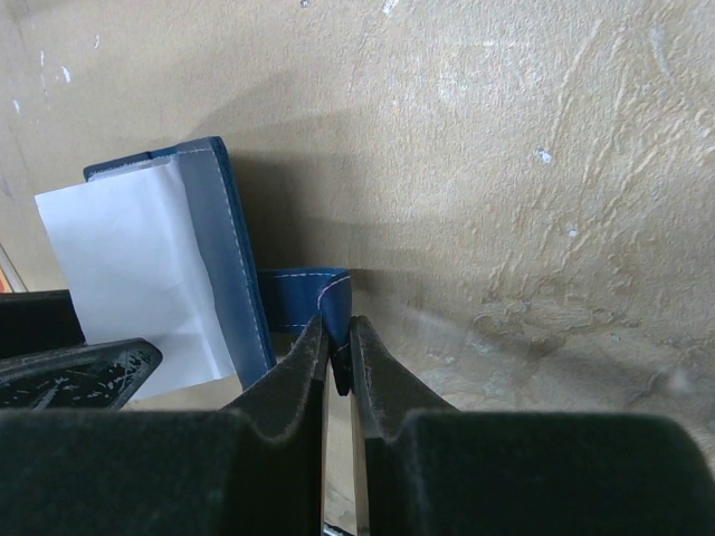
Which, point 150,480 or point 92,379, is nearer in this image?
point 150,480

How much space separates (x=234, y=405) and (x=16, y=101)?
11.12 inches

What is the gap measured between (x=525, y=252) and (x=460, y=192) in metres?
0.023

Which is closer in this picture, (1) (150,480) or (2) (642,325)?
(1) (150,480)

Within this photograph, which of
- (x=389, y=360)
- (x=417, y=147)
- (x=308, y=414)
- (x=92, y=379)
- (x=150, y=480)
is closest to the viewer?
(x=150, y=480)

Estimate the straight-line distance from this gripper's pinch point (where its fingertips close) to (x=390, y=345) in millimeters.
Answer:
27

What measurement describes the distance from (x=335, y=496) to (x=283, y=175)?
5.95 inches

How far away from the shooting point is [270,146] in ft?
0.545

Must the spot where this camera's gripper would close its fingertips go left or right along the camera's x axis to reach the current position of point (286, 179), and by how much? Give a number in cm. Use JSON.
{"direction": "left", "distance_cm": 1.9}

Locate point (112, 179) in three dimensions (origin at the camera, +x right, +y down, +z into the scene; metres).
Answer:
(-0.097, -0.035, 0.189)

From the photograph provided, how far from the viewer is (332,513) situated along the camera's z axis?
233 millimetres

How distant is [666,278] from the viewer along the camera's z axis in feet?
0.362

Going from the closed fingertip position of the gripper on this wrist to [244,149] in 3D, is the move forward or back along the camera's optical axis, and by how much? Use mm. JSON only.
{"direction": "forward", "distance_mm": 25}

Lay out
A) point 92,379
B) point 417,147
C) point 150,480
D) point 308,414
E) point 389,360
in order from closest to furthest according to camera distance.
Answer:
point 150,480, point 308,414, point 389,360, point 417,147, point 92,379

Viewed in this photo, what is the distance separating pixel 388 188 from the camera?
0.145 metres

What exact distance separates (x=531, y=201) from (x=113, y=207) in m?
0.158

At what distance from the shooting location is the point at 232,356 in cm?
18.9

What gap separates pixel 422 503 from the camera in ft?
0.101

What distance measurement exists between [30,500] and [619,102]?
0.116 m

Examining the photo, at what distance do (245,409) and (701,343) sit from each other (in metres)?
0.102

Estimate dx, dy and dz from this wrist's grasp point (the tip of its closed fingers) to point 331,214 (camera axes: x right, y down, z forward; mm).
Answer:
(-3, -35, 13)

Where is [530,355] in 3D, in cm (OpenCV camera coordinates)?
(4.9, 2.5, 13.8)

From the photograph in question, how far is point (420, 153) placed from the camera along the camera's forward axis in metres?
0.134

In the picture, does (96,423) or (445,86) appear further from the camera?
(445,86)

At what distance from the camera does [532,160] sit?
4.64 inches

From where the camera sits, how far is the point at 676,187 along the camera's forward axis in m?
0.103

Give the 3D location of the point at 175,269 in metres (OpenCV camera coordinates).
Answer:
(-0.074, 0.001, 0.196)
